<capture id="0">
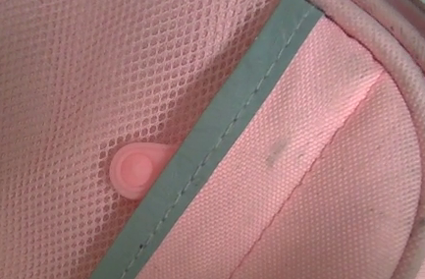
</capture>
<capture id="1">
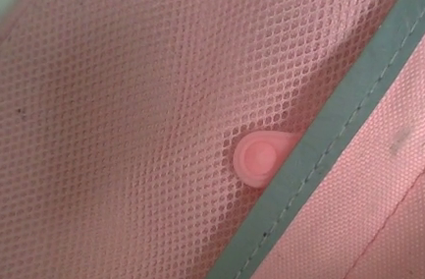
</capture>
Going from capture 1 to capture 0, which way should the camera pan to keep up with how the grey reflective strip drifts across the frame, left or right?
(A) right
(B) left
(B) left

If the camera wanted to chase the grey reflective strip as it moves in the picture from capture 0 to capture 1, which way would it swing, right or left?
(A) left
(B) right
(B) right

